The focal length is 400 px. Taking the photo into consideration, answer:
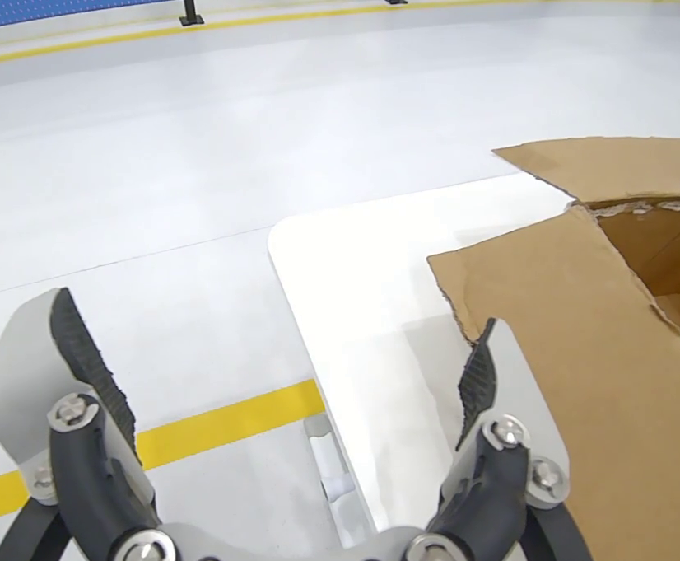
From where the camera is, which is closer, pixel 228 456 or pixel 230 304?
pixel 228 456

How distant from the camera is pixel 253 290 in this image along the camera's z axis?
123.2 centimetres

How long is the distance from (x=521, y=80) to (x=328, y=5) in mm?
1345

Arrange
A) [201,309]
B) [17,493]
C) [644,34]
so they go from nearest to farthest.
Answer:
[17,493] → [201,309] → [644,34]

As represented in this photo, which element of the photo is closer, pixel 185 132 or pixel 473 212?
pixel 473 212

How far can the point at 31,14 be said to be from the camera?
6.430 feet

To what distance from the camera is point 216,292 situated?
120.7 centimetres

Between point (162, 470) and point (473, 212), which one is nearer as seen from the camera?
point (473, 212)

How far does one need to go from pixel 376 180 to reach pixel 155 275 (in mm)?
933

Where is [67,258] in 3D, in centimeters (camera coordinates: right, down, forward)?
(-90.1, -7.8, 120.2)

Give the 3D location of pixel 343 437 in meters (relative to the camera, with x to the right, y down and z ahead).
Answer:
(0.004, 0.135, 0.336)

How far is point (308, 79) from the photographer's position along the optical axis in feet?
6.786

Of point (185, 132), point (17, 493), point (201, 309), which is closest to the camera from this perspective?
point (17, 493)

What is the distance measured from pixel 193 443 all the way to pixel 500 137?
1.841 metres

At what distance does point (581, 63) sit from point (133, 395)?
10.060 feet

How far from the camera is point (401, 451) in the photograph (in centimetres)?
33.6

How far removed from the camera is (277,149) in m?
1.685

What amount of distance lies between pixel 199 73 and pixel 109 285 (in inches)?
53.91

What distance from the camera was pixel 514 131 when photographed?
1.997 metres

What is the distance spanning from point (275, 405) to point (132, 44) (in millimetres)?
2236

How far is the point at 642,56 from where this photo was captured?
2846mm

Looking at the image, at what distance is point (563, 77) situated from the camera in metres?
2.436

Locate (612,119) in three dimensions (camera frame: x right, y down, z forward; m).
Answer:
(1.410, -0.830, 2.203)
